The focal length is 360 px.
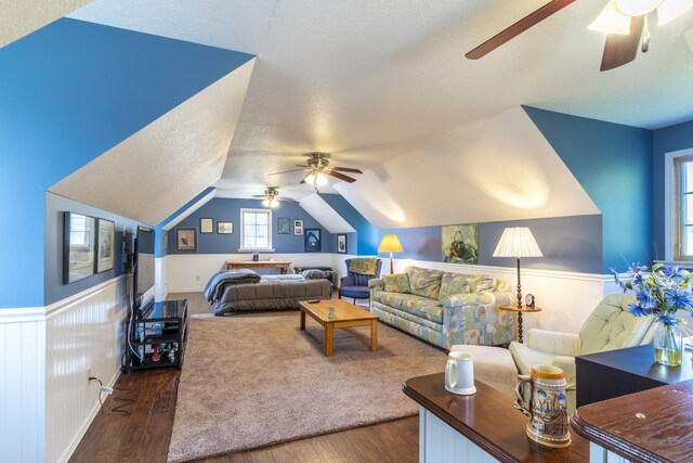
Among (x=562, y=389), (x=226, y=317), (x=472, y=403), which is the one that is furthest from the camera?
(x=226, y=317)

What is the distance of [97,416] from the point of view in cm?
268

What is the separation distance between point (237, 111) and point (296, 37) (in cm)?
127

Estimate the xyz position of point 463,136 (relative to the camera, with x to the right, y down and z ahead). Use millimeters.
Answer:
(1289, -1045, 3928)

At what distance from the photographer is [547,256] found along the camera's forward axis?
4082 mm

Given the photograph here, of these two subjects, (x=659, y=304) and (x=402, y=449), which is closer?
(x=659, y=304)

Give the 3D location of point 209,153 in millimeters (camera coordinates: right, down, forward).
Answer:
(-1478, -841, 3863)

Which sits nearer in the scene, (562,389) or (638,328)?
(562,389)

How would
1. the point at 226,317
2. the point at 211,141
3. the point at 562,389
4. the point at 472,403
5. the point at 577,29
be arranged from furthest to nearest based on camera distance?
the point at 226,317 → the point at 211,141 → the point at 577,29 → the point at 472,403 → the point at 562,389

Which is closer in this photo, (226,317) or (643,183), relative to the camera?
(643,183)

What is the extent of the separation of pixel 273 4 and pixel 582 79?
2.27 m

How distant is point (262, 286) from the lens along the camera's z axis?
20.8 ft

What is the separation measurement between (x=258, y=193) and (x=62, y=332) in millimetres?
6496

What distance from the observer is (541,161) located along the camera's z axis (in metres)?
3.55

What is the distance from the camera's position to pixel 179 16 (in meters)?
1.84

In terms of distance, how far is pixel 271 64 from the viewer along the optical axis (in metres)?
2.40

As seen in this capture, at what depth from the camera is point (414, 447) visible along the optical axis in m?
2.29

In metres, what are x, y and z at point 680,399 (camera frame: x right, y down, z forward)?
(0.71, 0.36, 0.76)

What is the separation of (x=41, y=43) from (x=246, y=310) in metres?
5.01

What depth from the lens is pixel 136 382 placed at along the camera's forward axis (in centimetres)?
336

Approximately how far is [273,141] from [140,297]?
2.24m

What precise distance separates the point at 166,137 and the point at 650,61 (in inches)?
130

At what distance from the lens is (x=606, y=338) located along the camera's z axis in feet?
8.11
